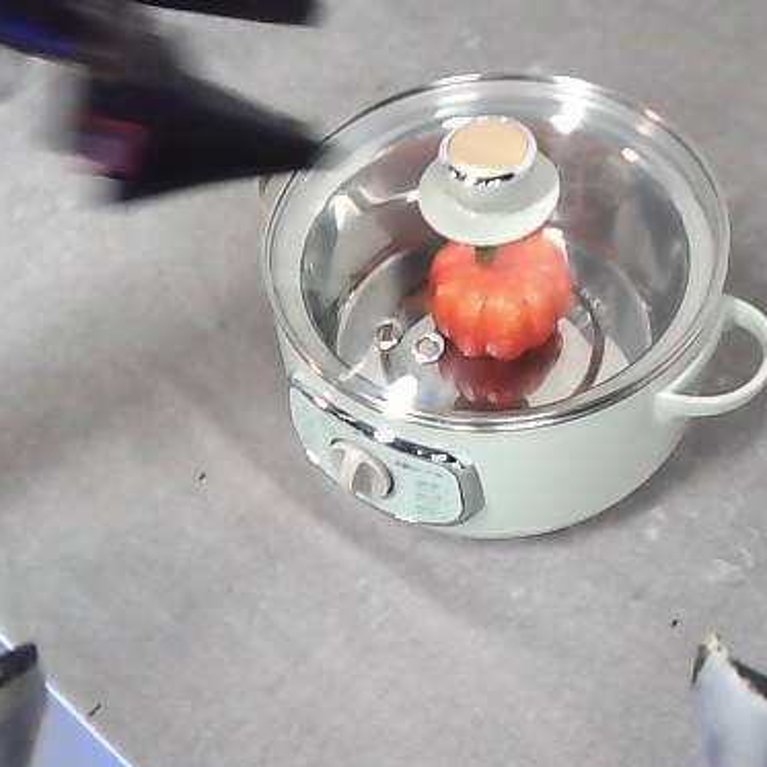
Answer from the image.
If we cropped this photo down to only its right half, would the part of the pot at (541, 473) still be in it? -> Yes.
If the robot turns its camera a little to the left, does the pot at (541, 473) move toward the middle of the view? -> No.
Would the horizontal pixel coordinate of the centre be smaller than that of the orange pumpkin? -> Yes.
